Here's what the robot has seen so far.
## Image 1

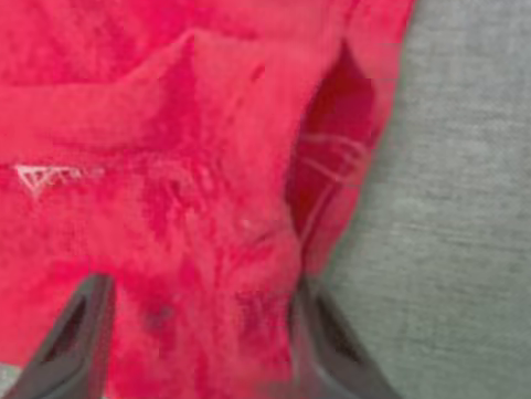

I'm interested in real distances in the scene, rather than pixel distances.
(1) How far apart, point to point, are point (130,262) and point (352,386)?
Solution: Best guess: 6.4 centimeters.
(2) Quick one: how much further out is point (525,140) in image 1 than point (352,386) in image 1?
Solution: Point (525,140) in image 1 sits 4.5 centimeters further back.
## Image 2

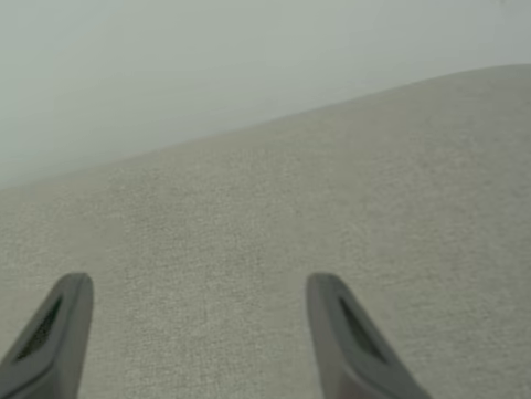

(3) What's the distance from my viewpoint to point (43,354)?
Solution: Roughly 8.0 centimeters.
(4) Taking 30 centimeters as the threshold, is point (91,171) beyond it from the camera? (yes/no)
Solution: Yes
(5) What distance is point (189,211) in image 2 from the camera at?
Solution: That's 40.1 centimeters.
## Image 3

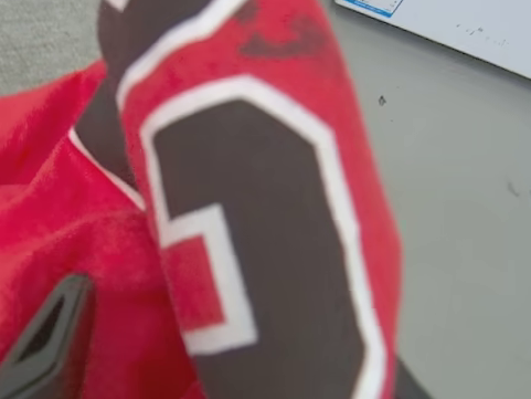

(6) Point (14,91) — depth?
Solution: That's 14.8 centimeters.
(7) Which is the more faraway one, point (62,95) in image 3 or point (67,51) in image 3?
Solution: Point (67,51) in image 3 lies farther out.
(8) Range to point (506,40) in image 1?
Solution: Estimated at 13.0 centimeters.
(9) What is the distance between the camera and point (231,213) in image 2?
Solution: Roughly 38.8 centimeters from the viewpoint.
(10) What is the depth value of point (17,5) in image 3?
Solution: Roughly 16.7 centimeters from the viewpoint.
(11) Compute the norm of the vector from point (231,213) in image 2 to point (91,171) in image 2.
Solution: It's about 18.7 centimeters.
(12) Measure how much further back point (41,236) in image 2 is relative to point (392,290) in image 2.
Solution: By about 10.8 centimeters.
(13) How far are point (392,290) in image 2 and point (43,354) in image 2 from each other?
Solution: I get 25.2 centimeters.
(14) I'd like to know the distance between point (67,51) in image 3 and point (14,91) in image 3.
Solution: roughly 2.5 centimeters
